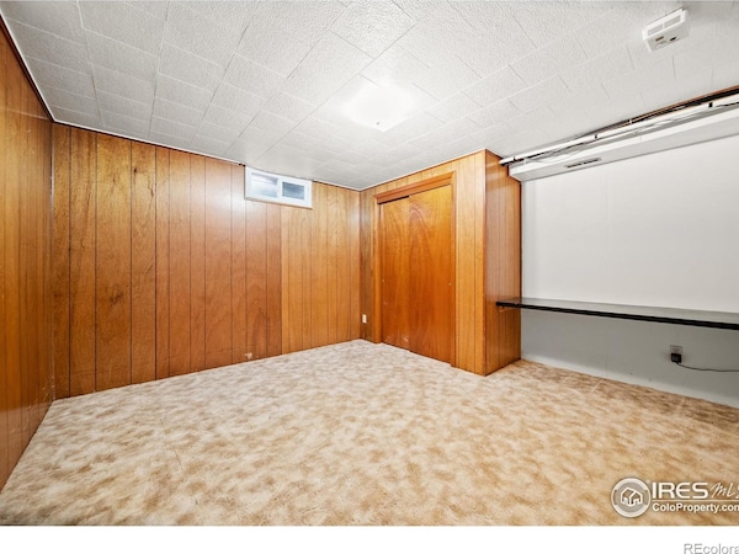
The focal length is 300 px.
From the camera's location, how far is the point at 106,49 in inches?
67.5

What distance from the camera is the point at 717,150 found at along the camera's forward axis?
2.49 meters

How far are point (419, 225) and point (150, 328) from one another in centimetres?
324

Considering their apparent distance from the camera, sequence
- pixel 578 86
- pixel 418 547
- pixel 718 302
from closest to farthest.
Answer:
pixel 418 547 < pixel 578 86 < pixel 718 302

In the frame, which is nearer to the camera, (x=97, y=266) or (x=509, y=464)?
(x=509, y=464)

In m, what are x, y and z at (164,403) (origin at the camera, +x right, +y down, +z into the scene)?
(-1.75, 1.08, 2.52)

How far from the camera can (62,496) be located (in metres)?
1.46

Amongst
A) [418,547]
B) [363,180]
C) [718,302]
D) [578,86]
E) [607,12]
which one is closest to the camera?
[418,547]

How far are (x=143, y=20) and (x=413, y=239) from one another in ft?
10.3

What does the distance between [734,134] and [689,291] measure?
4.29ft

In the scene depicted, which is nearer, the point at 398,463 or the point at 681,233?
the point at 398,463

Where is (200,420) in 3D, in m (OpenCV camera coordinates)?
(-1.28, 1.09, 2.24)

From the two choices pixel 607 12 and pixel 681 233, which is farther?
pixel 681 233

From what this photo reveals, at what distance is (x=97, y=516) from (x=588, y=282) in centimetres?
419

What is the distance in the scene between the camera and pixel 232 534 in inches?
48.7

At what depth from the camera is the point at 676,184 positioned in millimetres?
2669

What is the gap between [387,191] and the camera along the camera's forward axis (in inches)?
168

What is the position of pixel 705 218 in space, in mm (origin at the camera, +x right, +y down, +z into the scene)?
(2877, -502, 2543)

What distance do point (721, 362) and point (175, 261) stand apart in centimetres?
509

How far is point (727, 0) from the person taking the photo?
1403 millimetres

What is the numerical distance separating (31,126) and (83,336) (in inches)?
68.2

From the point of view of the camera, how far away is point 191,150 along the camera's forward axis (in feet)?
10.5

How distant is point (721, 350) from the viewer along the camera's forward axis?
2455 mm
